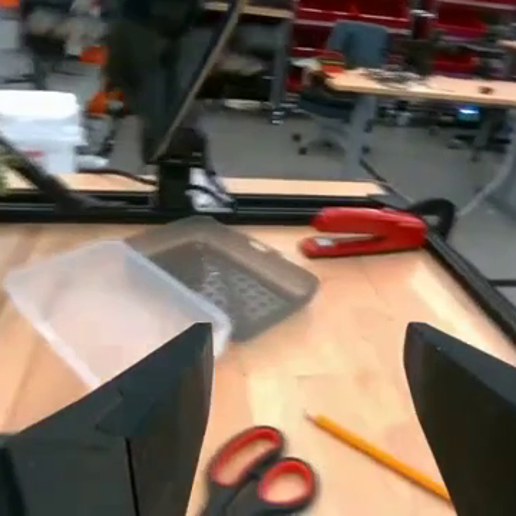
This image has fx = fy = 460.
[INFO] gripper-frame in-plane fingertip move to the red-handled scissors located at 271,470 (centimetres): 0.5 to the left, then 20.7 down
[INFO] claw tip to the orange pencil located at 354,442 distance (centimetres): 29.6
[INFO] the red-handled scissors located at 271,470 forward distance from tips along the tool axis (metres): 0.166
